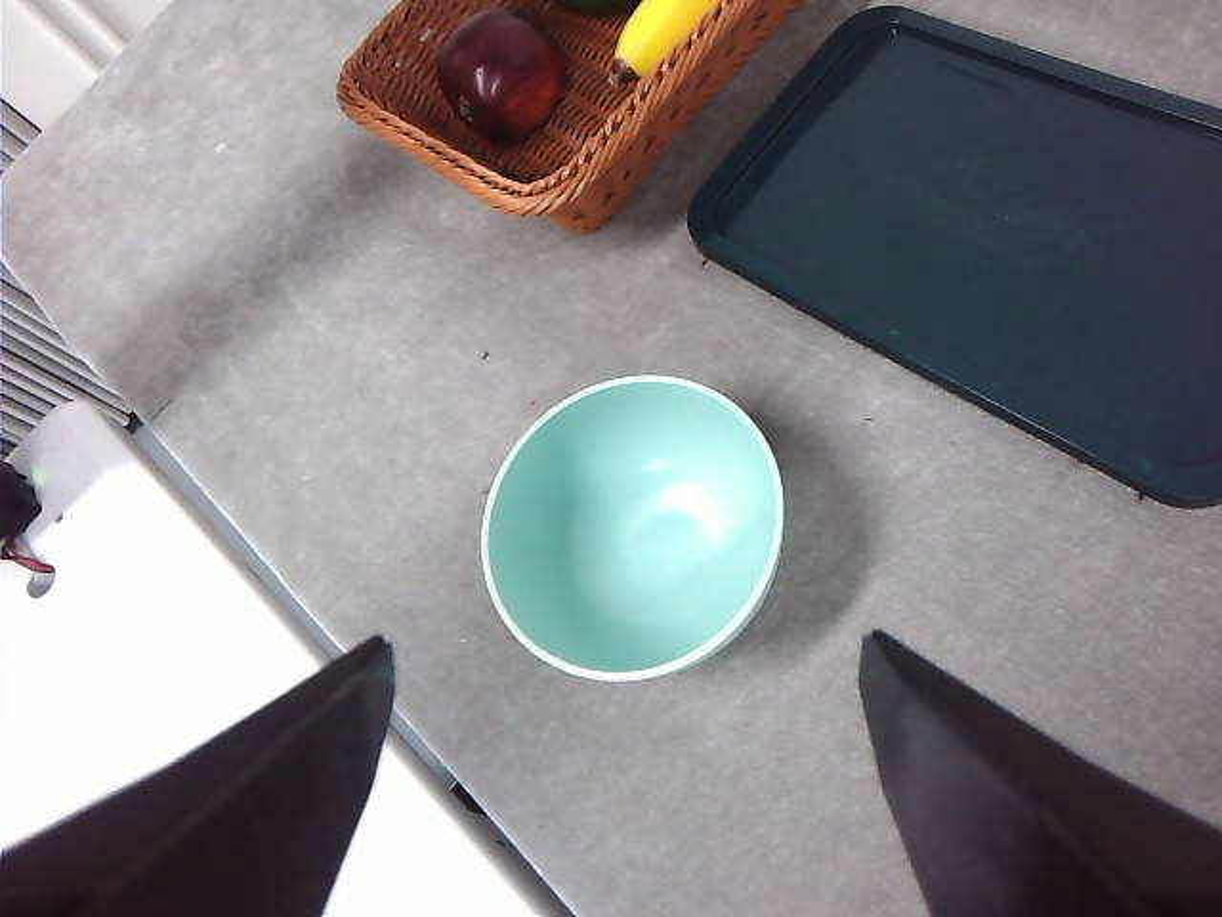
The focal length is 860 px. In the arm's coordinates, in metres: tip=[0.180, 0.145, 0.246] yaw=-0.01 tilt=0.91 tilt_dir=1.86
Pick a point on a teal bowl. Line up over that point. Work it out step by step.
Teal bowl: at (634, 514)
Spot straight below the gripper: (845, 817)
Gap right in the picture: about -0.077 m
Gap up in the picture: about 0.124 m
Picture right, in the arm's axes = (cos(yaw), sin(yaw)) = (cos(-0.01), sin(-0.01)) = (1.000, -0.010)
Picture up, in the arm's axes = (-sin(yaw), cos(yaw)) = (0.010, 1.000)
Move = gap right * picture right + gap up * picture up = -0.077 * (1.000, -0.010) + 0.124 * (0.010, 1.000) = (-0.076, 0.125) m
Goal = tip + move = (0.180, 0.145) + (-0.076, 0.125) = (0.104, 0.270) m
Distance to move = sqrt((-0.076)^2 + 0.125^2) = 0.146 m
Lined up already (within 0.02 m)? 0.146 >= 0.02, so no
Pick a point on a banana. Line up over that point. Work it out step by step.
Banana: at (634, 48)
Spot straight below the gripper: (845, 817)
Gap right in the picture: about -0.055 m
Gap up in the picture: about 0.346 m
Picture right, in the arm's axes = (cos(yaw), sin(yaw)) = (cos(-0.01), sin(-0.01)) = (1.000, -0.010)
Picture up, in the arm's axes = (-sin(yaw), cos(yaw)) = (0.010, 1.000)
Move = gap right * picture right + gap up * picture up = -0.055 * (1.000, -0.010) + 0.346 * (0.010, 1.000) = (-0.052, 0.347) m
Goal = tip + move = (0.180, 0.145) + (-0.052, 0.347) = (0.128, 0.492) m
Distance to move = sqrt((-0.052)^2 + 0.347^2) = 0.351 m
Lined up already (within 0.02 m)? 0.351 >= 0.02, so no
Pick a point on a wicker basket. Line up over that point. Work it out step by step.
Wicker basket: at (575, 170)
Spot straight below the gripper: (845, 817)
Gap right in the picture: about -0.082 m
Gap up in the picture: about 0.268 m
Picture right, in the arm's axes = (cos(yaw), sin(yaw)) = (cos(-0.01), sin(-0.01)) = (1.000, -0.010)
Picture up, in the arm's axes = (-sin(yaw), cos(yaw)) = (0.010, 1.000)
Move = gap right * picture right + gap up * picture up = -0.082 * (1.000, -0.010) + 0.268 * (0.010, 1.000) = (-0.079, 0.269) m
Goal = tip + move = (0.180, 0.145) + (-0.079, 0.269) = (0.101, 0.414) m
Distance to move = sqrt((-0.079)^2 + 0.269^2) = 0.280 m
Lined up already (within 0.02 m)? 0.280 >= 0.02, so no
